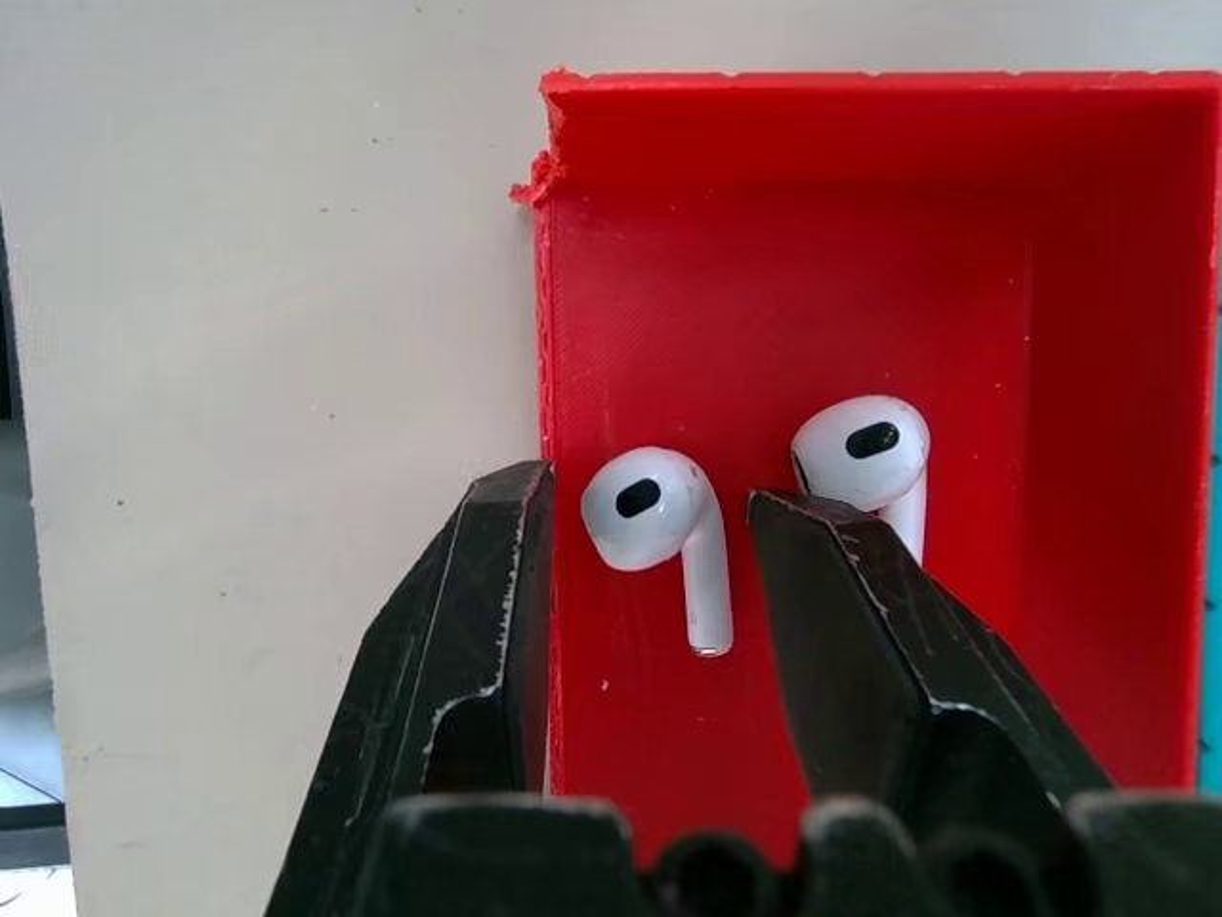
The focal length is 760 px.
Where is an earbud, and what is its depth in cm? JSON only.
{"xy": [652, 507], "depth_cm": 9.5}
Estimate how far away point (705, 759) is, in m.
0.104
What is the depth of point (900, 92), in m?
0.071
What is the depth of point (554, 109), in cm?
7.4
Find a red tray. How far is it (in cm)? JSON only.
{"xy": [1012, 314], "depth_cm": 10.4}
